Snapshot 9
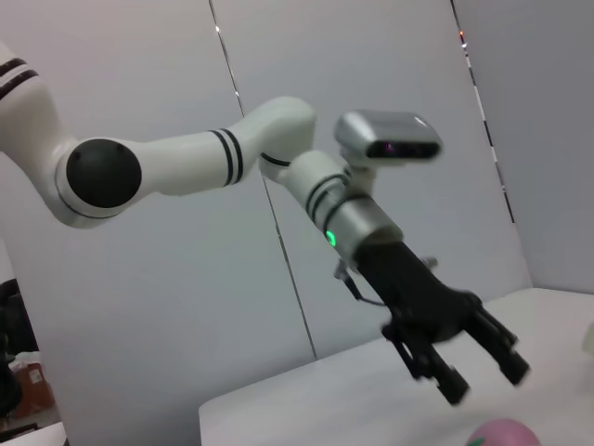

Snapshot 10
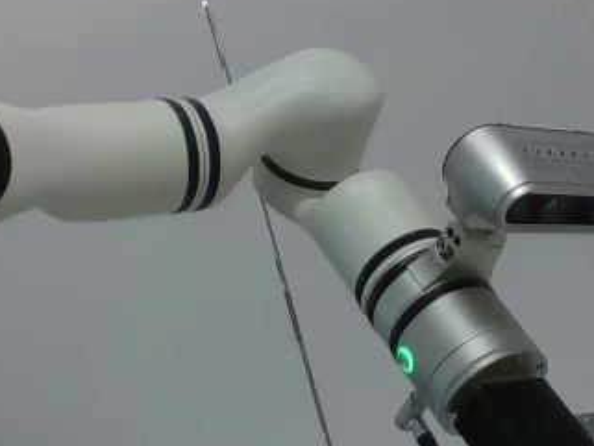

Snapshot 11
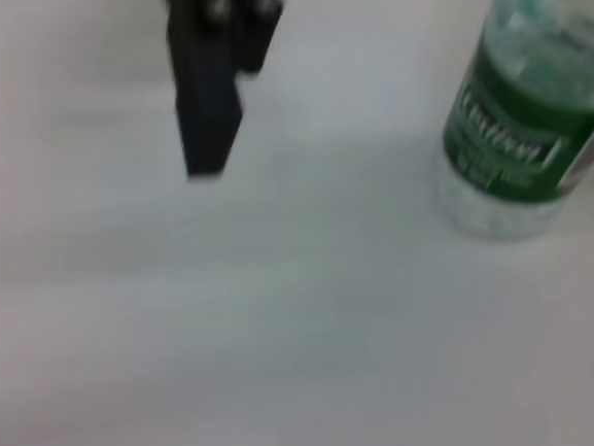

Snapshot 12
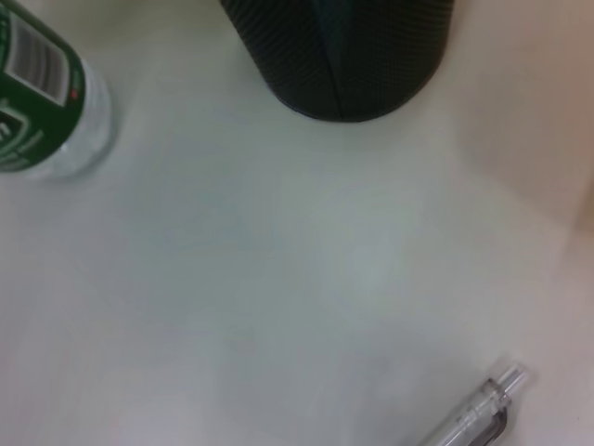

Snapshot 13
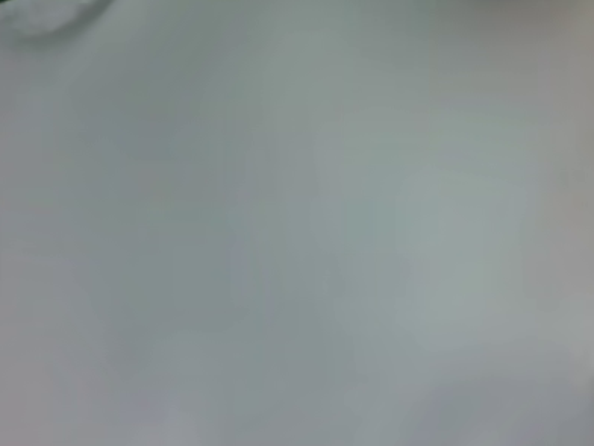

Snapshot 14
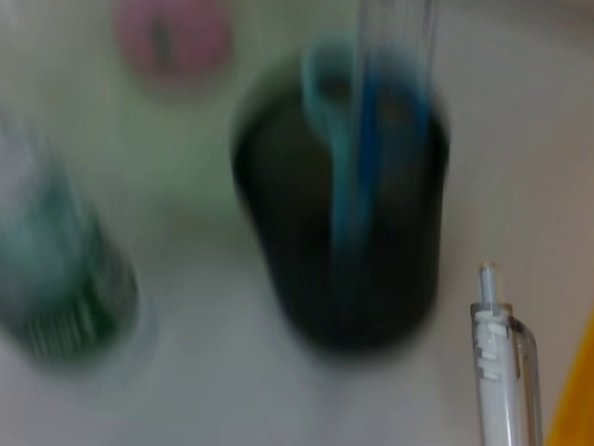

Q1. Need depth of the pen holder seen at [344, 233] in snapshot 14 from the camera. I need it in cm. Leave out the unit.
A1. 26.9

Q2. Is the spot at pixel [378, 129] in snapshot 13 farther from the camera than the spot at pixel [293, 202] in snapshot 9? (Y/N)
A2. N

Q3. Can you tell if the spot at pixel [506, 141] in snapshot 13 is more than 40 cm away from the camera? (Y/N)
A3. N

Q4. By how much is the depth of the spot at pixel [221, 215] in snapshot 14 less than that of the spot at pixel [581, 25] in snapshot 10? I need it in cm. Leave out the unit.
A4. 55.6

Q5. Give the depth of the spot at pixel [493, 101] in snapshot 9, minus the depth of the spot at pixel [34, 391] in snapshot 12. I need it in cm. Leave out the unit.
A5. 70.5

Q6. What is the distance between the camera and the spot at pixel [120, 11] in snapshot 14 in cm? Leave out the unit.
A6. 41.0

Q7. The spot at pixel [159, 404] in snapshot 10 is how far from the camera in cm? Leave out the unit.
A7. 89.2

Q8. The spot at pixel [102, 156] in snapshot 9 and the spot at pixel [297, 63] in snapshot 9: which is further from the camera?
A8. spot at pixel [297, 63] in snapshot 9

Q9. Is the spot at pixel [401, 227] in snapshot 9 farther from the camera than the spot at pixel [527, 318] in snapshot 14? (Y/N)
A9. Y

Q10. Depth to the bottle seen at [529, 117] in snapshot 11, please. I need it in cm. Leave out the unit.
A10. 21.4

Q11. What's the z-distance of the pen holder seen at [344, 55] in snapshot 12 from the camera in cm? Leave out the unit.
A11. 17.1

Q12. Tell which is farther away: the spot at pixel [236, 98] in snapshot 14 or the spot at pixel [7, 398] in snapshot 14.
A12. spot at pixel [236, 98] in snapshot 14

